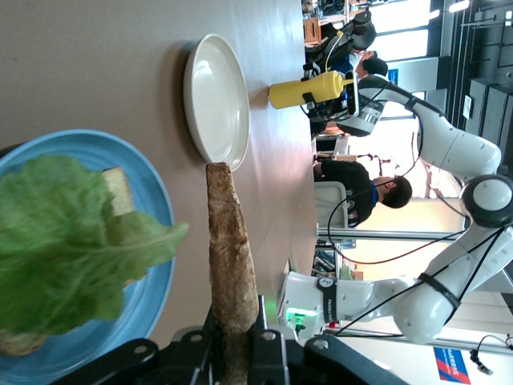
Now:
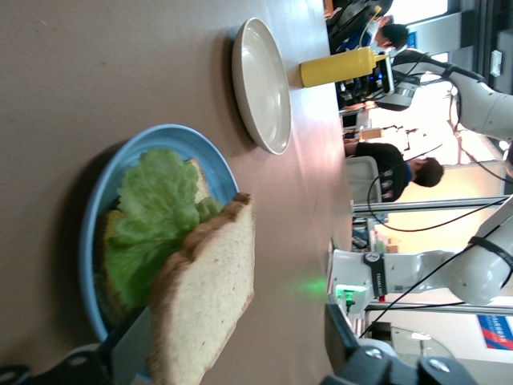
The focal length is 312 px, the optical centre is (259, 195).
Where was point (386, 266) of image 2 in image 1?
[338, 294]
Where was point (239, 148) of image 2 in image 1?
[183, 162]
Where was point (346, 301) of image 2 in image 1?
[296, 325]
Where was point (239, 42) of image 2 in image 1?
[193, 56]
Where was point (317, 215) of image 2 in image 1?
[273, 235]
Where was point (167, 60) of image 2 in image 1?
[102, 65]
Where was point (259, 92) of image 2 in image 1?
[215, 108]
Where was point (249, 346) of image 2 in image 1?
hidden
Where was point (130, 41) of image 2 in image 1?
[55, 40]
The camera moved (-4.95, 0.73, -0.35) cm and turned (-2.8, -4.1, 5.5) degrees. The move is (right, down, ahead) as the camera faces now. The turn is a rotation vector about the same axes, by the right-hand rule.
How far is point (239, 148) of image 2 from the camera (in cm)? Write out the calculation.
Match in image 1: (183, 162)
Lens distortion: small
With the camera's turn undone = (183, 162) rotated by (2.8, 4.1, -5.5) degrees = (202, 153)
Disparity in x = 202 - 239 = -37 px
Pixels from centre = 202 - 259 = -57 px
Depth = (focal length * move right - pixels from centre * move ahead) / disparity = (312 * (-4.95) - (-57) * (-0.35)) / (-37) = (-1544.4 - 19.95) / (-37) = -1564.35 / (-37) = 42.3 cm
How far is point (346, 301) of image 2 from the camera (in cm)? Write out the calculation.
Match in image 1: (296, 325)
Lens distortion: small
With the camera's turn undone = (296, 325) rotated by (2.8, 4.1, -5.5) degrees = (329, 304)
Disparity in x = 329 - 346 = -17 px
Pixels from centre = 329 - 259 = 70 px
Depth = (focal length * move right - pixels from centre * move ahead) / disparity = (312 * (-4.95) - 70 * (-0.35)) / (-17) = (-1544.4 - (-24.5)) / (-17) = -1519.9 / (-17) = 89.4 cm
